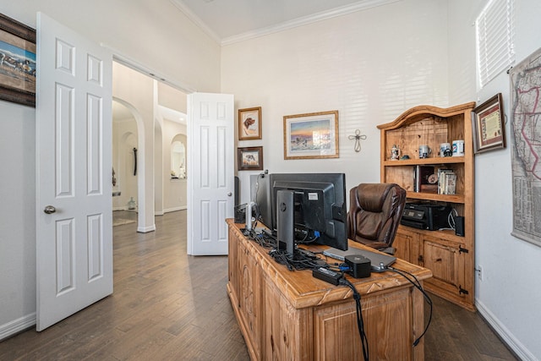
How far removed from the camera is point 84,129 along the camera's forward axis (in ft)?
6.96

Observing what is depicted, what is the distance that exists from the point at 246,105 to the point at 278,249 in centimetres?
319

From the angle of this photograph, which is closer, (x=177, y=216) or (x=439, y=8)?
(x=439, y=8)

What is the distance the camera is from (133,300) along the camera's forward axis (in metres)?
2.27

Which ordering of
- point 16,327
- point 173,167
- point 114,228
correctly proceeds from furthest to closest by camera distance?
point 173,167
point 114,228
point 16,327

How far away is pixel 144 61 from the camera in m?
2.82

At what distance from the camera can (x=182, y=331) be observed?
5.96ft

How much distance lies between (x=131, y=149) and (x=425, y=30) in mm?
8315

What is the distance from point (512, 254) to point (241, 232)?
6.31ft

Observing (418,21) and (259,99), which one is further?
(259,99)

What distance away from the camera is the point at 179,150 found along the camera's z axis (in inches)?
350

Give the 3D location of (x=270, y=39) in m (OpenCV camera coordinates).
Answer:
(0.01, -2.25, 3.80)

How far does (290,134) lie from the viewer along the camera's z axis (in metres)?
3.66

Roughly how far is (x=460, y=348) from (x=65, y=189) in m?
3.22

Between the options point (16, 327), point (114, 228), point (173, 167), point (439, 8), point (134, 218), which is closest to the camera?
point (16, 327)

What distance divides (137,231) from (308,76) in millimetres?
4547

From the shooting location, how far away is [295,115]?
11.9ft

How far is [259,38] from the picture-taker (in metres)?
3.88

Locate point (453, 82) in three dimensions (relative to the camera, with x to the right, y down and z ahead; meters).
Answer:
(2.10, -1.13, 2.74)

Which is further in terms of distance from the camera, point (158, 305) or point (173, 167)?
point (173, 167)

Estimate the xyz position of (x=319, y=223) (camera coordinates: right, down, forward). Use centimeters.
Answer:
(25, 22, 122)

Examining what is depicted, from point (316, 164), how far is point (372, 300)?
2671 mm

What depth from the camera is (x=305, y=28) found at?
359cm
